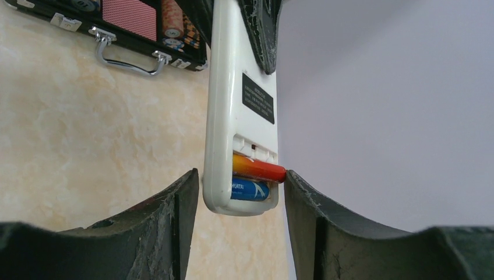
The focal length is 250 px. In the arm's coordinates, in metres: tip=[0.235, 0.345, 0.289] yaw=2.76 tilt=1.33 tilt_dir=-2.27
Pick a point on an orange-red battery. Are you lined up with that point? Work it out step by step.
Orange-red battery: pixel (251, 168)
Going straight down, the gripper lands at: (240, 176)
Error right in the picture ≈ -0.018 m, ignoring height (the point only appears right of the landing spot because of the viewpoint)
Error up in the picture ≈ -0.002 m
Picture right, in the arm's axes = (cos(yaw), sin(yaw)) = (cos(2.76), sin(2.76)) = (-0.928, 0.372)
Picture up, in the arm's axes = (-sin(yaw), cos(yaw)) = (-0.372, -0.928)
Move = error right × picture right + error up × picture up = -0.018 × (-0.928, 0.372) + (-0.002) × (-0.372, -0.928) = (0.017, -0.005) m
Target = tip + move = (0.235, 0.345) + (0.017, -0.005) = (0.252, 0.340) m
Distance to move = √(0.017² + (-0.005)²) = 0.018 m
Lined up (within 0.02 m)? 0.018 < 0.02, so yes
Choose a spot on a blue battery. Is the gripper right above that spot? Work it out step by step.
Blue battery: pixel (251, 191)
Going straight down, the gripper lands at: (240, 176)
Error right in the picture ≈ -0.015 m, ignoring height (the point only appears right of the landing spot because of the viewpoint)
Error up in the picture ≈ -0.011 m
Picture right, in the arm's axes = (cos(yaw), sin(yaw)) = (cos(2.76), sin(2.76)) = (-0.928, 0.372)
Picture up, in the arm's axes = (-sin(yaw), cos(yaw)) = (-0.372, -0.928)
Move = error right × picture right + error up × picture up = -0.015 × (-0.928, 0.372) + (-0.011) × (-0.372, -0.928) = (0.018, 0.005) m
Target = tip + move = (0.235, 0.345) + (0.018, 0.005) = (0.253, 0.350) m
Distance to move = √(0.018² + 0.005²) = 0.019 m
Lined up (within 0.02 m)? 0.019 < 0.02, so yes
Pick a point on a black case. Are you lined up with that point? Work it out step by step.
Black case: pixel (57, 11)
Going straight down, the gripper lands at: (240, 176)
Error right in the picture ≈ -0.065 m
Error up in the picture ≈ 0.216 m
Picture right, in the arm's axes = (cos(yaw), sin(yaw)) = (cos(2.76), sin(2.76)) = (-0.928, 0.372)
Picture up, in the arm's axes = (-sin(yaw), cos(yaw)) = (-0.372, -0.928)
Move = error right × picture right + error up × picture up = -0.065 × (-0.928, 0.372) + 0.216 × (-0.372, -0.928) = (-0.020, -0.225) m
Target = tip + move = (0.235, 0.345) + (-0.020, -0.225) = (0.215, 0.120) m
Distance to move = √((-0.020)² + (-0.225)²) = 0.226 m
Lined up (within 0.02 m)? 0.226 ≥ 0.02, so no
